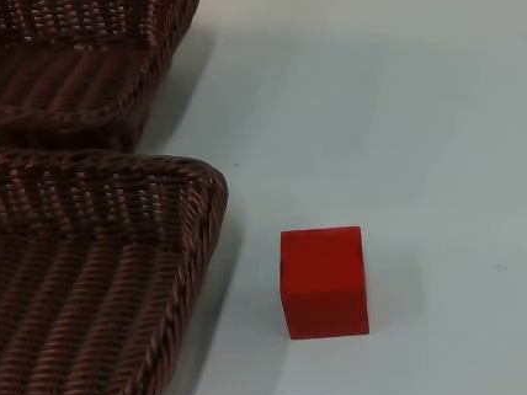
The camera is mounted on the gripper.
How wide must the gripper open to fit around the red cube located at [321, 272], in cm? roughly 4.8 centimetres
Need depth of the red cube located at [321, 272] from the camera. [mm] roughly 437 millimetres
